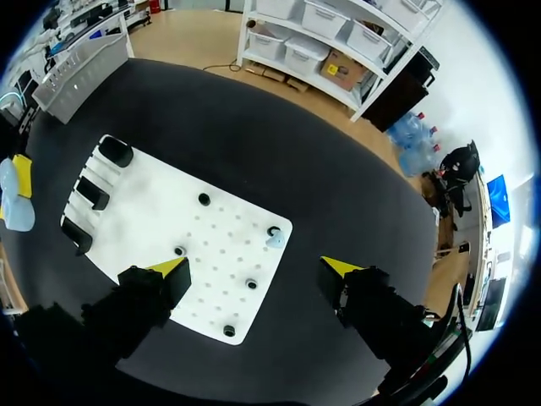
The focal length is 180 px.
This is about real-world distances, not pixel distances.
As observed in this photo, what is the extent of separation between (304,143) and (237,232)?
15.0 cm

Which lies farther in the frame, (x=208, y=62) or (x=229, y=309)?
(x=208, y=62)

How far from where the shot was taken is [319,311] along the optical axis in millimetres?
177

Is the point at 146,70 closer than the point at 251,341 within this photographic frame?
No

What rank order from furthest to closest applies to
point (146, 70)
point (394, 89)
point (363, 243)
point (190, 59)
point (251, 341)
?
point (190, 59), point (394, 89), point (146, 70), point (363, 243), point (251, 341)

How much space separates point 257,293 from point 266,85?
1.504 meters

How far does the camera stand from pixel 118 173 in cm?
17.2

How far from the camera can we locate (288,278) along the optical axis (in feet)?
0.603

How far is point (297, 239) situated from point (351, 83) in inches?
60.83

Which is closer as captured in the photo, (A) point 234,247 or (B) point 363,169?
(A) point 234,247

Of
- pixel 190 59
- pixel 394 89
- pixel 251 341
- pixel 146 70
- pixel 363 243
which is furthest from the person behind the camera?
pixel 190 59

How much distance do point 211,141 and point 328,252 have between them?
7.86 inches

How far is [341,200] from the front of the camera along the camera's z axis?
8.74 inches

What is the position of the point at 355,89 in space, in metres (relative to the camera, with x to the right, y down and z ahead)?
(0.887, -1.005, 1.263)

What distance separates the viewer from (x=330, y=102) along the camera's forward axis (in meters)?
1.342

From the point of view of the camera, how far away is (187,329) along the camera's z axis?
5.78 inches

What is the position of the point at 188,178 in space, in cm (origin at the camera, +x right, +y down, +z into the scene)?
(-7.9, -2.1, 18.9)

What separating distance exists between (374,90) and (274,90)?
2.682ft

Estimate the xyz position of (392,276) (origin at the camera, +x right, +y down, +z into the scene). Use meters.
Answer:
(0.212, 0.126, 0.207)

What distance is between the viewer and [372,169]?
24.9 cm

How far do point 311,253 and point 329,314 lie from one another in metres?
0.088

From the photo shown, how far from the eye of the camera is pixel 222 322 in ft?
0.499

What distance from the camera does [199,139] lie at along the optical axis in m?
0.211
